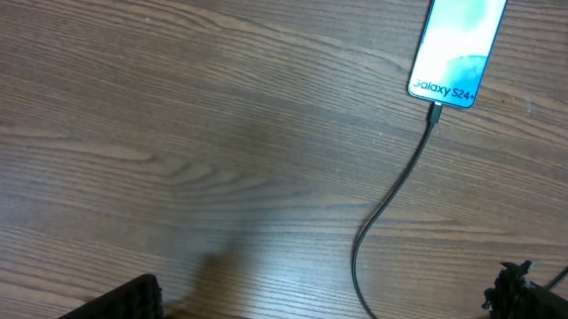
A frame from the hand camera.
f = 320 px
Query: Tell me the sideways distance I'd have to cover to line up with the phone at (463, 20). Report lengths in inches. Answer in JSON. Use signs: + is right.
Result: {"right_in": 5.9}
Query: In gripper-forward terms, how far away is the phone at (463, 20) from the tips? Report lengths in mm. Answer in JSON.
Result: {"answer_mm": 300}
